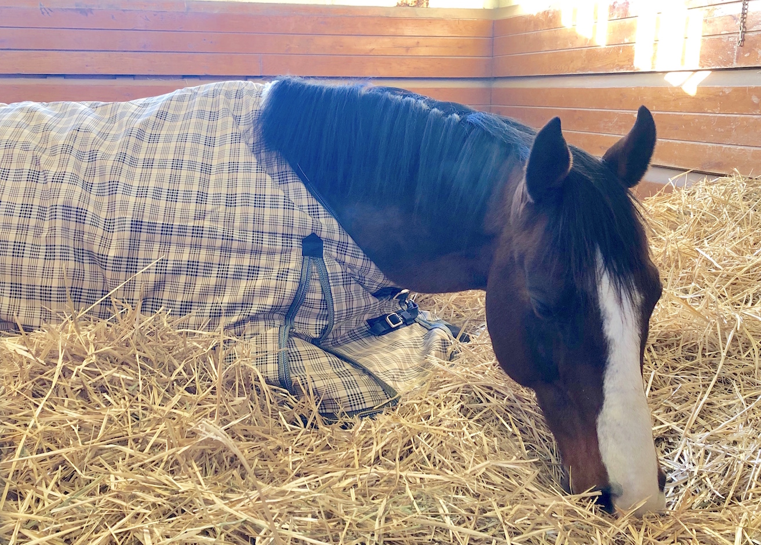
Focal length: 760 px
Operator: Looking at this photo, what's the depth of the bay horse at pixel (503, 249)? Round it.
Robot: 1.3 m
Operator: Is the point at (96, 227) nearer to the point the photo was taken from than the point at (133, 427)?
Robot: no
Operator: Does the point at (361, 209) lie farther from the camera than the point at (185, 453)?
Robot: yes
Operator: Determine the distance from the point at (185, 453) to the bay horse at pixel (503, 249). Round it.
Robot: 0.6 m
